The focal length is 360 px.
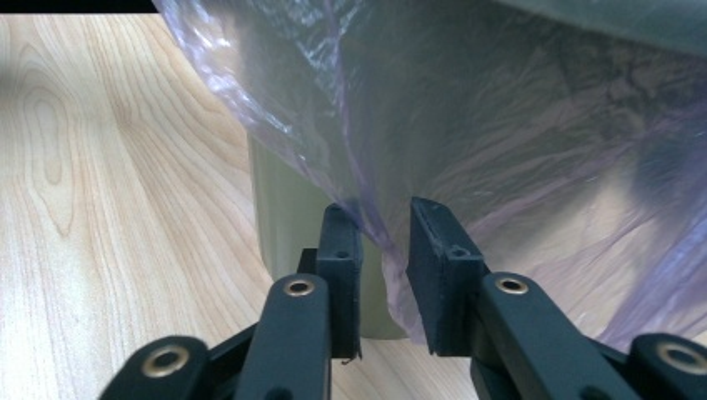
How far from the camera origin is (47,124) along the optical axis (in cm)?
27.9

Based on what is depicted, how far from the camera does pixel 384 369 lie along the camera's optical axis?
0.671 feet

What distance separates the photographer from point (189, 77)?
36.4 cm

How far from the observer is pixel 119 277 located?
207 millimetres

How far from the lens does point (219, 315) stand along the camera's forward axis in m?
0.204

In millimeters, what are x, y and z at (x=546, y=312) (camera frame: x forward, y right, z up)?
(61, 33, -19)

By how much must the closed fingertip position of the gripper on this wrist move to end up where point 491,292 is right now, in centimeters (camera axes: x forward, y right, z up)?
(-4.6, 1.6, -1.0)

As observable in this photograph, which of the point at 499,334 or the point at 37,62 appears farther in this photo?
the point at 37,62

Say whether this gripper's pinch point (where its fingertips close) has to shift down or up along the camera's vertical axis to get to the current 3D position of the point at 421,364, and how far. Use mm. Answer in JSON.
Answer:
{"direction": "down", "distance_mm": 89}

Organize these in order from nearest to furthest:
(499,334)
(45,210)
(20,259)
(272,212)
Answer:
(499,334) < (272,212) < (20,259) < (45,210)

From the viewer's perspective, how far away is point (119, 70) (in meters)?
0.346

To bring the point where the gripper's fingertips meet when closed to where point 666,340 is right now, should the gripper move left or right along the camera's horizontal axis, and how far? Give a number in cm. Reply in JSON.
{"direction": "right", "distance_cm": 3.9}

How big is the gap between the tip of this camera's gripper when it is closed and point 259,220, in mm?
118

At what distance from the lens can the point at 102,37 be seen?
0.381m

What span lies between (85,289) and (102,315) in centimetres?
2.1

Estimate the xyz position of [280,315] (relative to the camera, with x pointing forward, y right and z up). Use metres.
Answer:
(0.061, -0.012, -0.019)

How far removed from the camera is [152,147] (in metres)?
0.285

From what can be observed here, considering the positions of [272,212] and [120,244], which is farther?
[120,244]

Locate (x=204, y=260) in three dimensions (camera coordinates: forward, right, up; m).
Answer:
(0.226, -0.093, -0.038)

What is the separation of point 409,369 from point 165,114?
11.19 inches

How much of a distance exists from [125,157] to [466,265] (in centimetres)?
28.2

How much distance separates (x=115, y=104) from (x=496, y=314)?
35.6 cm

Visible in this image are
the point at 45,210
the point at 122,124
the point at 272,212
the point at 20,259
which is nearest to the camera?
the point at 272,212

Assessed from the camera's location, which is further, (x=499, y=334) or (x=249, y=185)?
(x=249, y=185)

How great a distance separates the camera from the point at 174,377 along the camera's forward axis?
5.2 cm

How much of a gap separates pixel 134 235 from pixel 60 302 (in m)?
0.051

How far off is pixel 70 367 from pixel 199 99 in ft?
0.802
